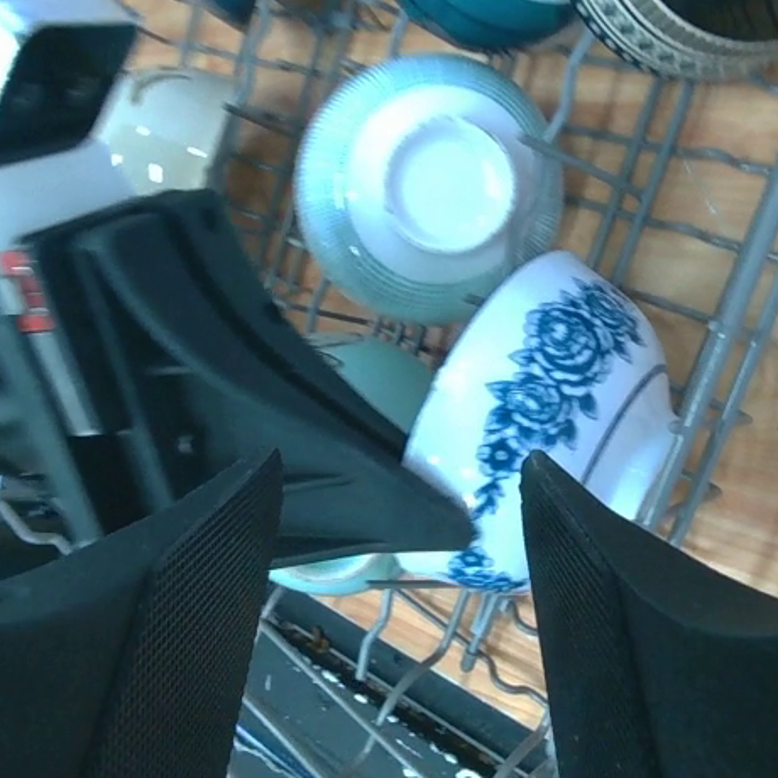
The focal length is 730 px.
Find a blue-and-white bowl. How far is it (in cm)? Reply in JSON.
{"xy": [552, 381], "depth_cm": 19.4}
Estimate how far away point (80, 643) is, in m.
0.063
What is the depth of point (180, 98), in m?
0.351
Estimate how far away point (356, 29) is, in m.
0.394
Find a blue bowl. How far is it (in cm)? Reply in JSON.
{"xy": [472, 12], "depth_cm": 26.1}
